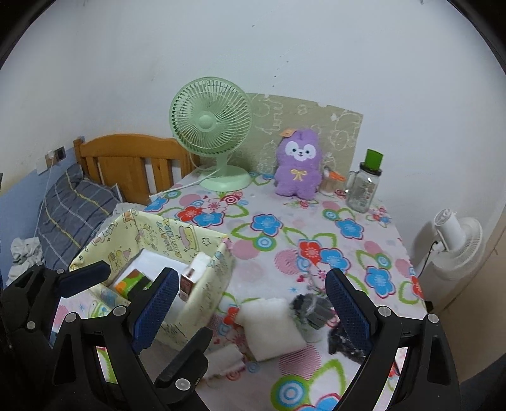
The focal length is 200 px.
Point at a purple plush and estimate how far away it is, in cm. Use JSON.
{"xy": [297, 164], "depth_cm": 52.8}
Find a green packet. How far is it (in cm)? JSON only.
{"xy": [131, 281], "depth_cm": 24.8}
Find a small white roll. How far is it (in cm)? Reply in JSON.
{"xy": [226, 357], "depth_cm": 19.4}
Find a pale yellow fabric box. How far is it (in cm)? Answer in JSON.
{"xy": [149, 234], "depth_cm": 30.6}
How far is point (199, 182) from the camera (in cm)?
59.1
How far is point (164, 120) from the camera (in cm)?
65.6
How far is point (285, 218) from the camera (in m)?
0.474
